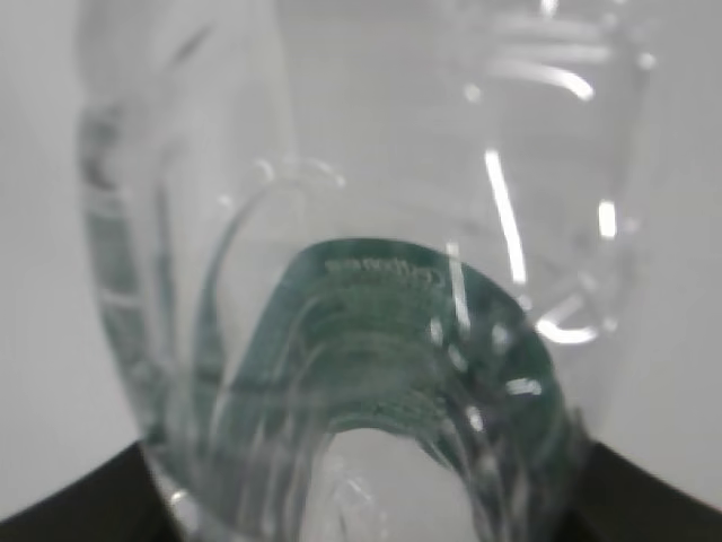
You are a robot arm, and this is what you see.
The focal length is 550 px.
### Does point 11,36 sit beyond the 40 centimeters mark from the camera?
No

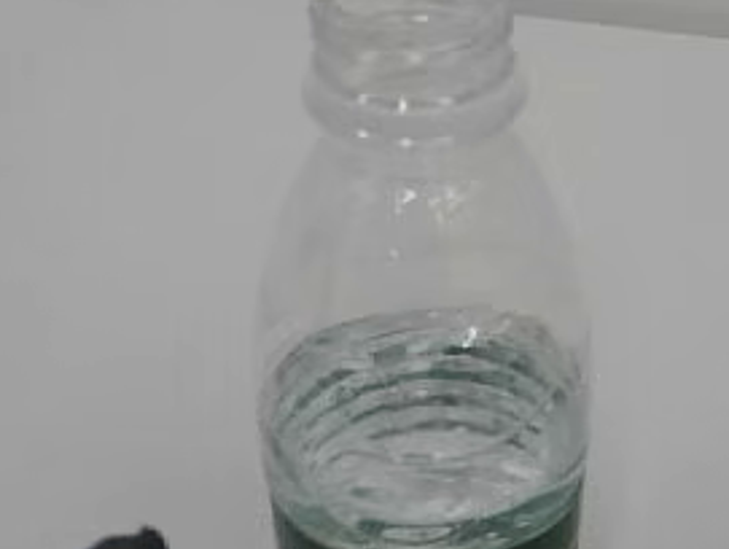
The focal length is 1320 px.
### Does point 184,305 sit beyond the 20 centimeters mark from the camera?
Yes

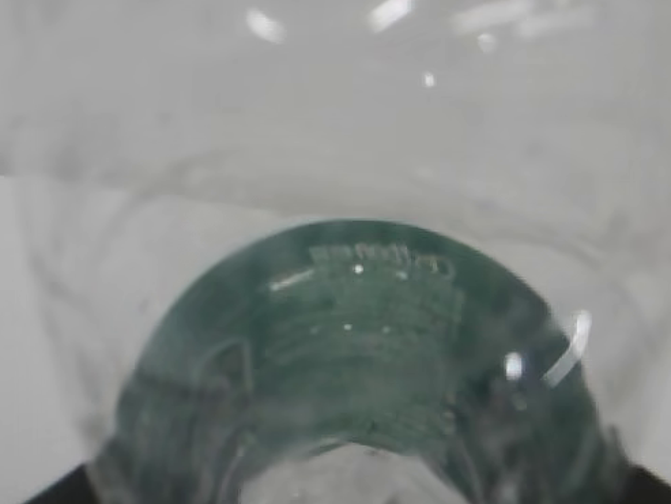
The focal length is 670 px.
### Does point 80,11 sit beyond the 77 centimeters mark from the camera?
No

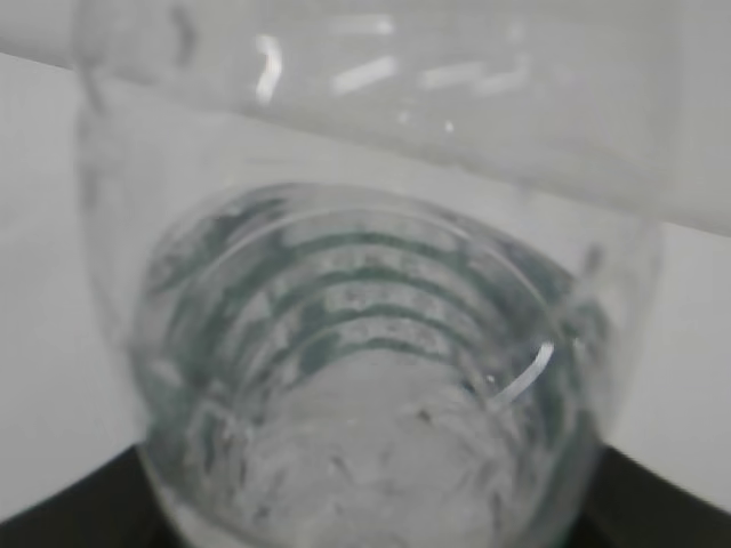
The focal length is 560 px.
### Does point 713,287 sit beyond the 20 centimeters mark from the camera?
Yes

